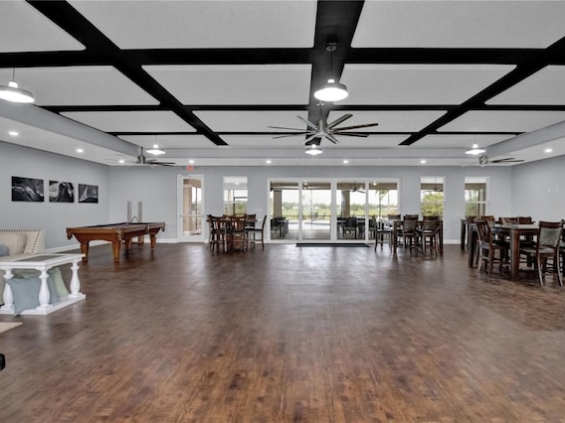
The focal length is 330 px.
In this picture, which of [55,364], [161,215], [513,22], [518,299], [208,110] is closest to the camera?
[55,364]

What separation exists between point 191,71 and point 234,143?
4.46 metres

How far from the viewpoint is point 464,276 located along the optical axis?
550 cm

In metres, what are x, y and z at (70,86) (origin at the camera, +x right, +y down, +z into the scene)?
(-2.97, -1.75, 4.69)

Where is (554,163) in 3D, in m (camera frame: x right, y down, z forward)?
(7.41, -1.31, 8.84)

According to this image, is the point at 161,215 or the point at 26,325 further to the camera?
the point at 161,215

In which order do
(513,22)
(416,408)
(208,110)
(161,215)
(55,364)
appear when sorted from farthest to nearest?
(161,215)
(208,110)
(513,22)
(55,364)
(416,408)

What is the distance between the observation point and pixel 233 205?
37.3 ft

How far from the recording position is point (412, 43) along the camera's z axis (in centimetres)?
338

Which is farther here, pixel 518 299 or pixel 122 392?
pixel 518 299

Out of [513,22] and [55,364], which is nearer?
[55,364]

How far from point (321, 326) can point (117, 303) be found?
2.53 metres

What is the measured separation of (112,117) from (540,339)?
7127 millimetres

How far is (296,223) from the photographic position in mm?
11406

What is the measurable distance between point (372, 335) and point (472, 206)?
9.94 metres

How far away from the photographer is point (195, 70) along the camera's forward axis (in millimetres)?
4133

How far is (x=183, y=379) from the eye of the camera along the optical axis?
2243 mm

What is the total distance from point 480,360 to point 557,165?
8925 mm

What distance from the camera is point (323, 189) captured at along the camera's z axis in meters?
11.3

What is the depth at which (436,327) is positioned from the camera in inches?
126

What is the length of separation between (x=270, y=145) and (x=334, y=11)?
6086 millimetres

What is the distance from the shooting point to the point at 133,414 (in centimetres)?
187

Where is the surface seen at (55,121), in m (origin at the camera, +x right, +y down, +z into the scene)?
(-4.21, -1.67, 6.22)
